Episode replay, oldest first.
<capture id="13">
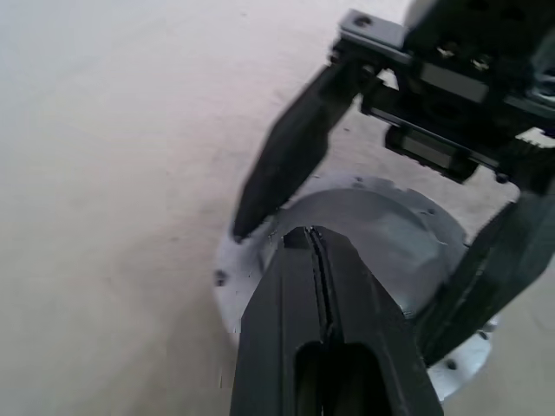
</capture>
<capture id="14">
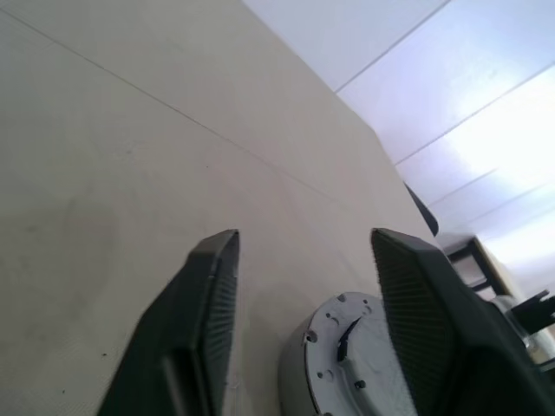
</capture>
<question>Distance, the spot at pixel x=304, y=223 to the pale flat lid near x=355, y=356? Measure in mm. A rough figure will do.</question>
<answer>approximately 143 millimeters</answer>
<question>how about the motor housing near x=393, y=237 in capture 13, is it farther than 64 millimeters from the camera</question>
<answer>yes</answer>
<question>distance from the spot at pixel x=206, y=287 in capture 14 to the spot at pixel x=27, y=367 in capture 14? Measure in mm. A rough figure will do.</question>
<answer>approximately 76 millimeters</answer>
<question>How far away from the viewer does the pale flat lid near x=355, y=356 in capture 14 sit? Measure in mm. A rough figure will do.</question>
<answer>approximately 164 millimeters</answer>
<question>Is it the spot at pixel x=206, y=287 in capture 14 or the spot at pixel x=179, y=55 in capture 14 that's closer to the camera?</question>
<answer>the spot at pixel x=206, y=287 in capture 14</answer>
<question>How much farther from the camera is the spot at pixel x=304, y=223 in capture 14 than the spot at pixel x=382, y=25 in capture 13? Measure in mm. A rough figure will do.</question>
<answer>177 millimeters</answer>
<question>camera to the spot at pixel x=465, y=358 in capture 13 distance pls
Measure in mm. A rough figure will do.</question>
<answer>approximately 99 millimeters</answer>
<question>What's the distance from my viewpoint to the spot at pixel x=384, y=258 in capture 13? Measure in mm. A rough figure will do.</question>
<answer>approximately 115 millimeters</answer>
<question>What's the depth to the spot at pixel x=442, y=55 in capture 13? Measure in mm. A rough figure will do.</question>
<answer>approximately 101 millimeters</answer>
